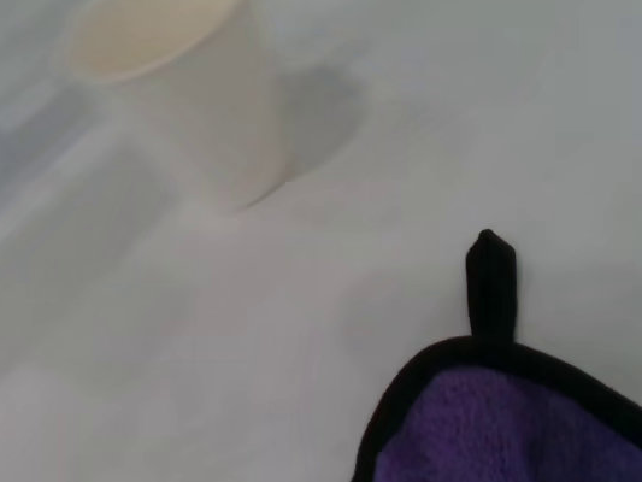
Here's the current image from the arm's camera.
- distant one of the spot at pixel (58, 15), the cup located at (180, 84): the spot at pixel (58, 15)
